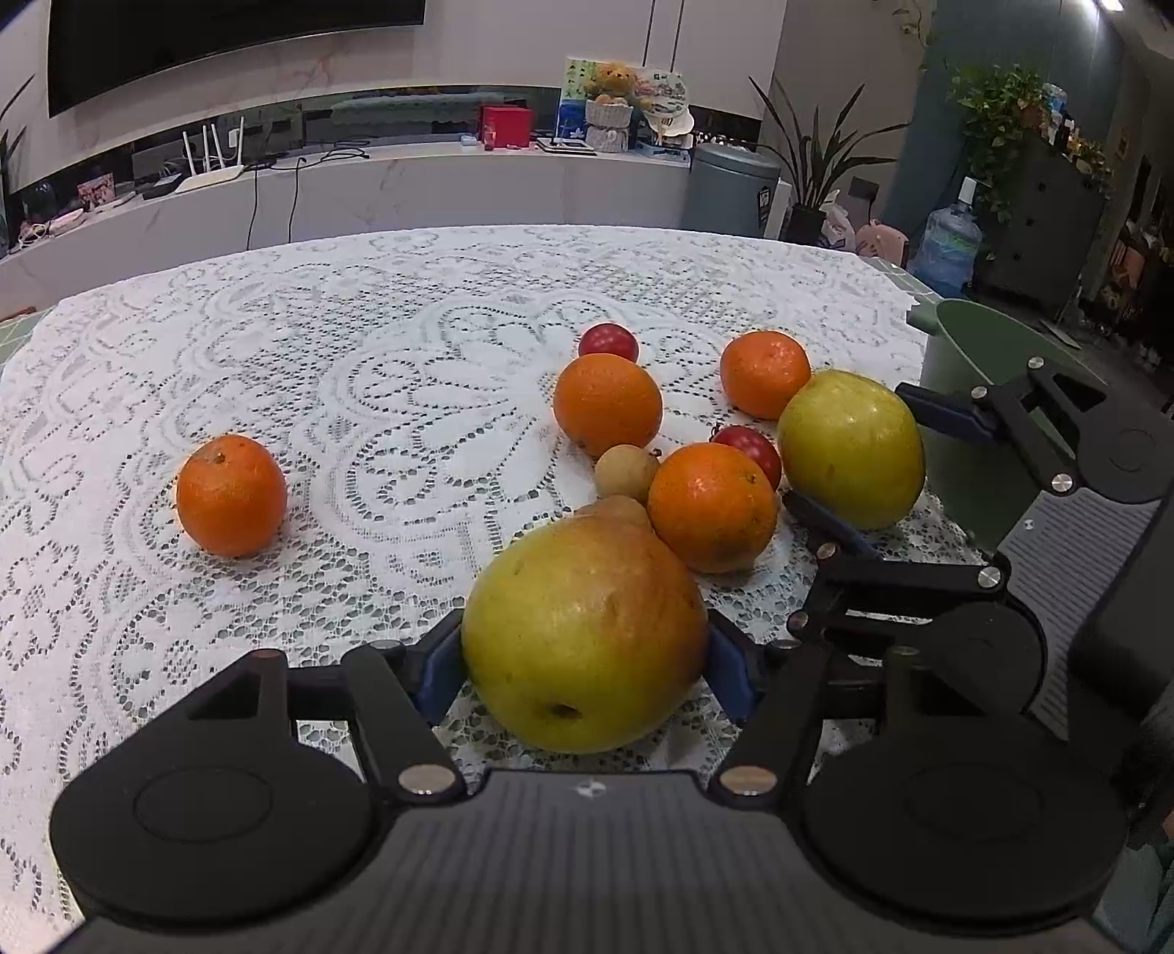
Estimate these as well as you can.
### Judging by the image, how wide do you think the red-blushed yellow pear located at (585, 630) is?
5.6 centimetres

